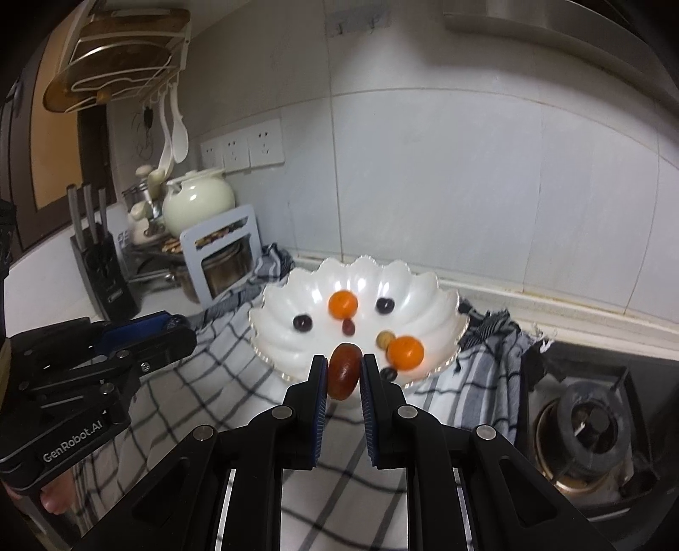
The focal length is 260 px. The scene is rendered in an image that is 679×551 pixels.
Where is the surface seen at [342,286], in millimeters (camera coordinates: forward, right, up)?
(442, -1, 8)

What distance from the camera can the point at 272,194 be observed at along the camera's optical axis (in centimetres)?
49.3

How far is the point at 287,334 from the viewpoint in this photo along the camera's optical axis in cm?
36.8

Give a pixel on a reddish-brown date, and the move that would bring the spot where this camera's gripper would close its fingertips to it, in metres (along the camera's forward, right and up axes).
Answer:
[344, 371], offset (-0.012, -0.001, -0.001)

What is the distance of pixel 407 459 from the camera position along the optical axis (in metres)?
0.066

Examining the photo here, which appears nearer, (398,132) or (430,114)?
(430,114)

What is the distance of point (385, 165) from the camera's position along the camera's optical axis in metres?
0.375

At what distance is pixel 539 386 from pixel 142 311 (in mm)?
758

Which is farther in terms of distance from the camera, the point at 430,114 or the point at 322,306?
the point at 322,306

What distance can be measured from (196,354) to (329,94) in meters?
0.472

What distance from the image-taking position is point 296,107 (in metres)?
0.374

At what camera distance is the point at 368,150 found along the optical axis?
1.223 ft

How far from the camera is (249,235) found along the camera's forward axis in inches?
20.03

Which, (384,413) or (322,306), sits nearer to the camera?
(384,413)

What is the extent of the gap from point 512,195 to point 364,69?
0.977 feet

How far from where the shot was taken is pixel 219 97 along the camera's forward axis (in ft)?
1.352

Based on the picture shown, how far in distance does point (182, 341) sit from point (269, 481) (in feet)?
0.343

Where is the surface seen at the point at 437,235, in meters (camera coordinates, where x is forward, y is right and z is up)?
(0.399, 0.153, 0.090)
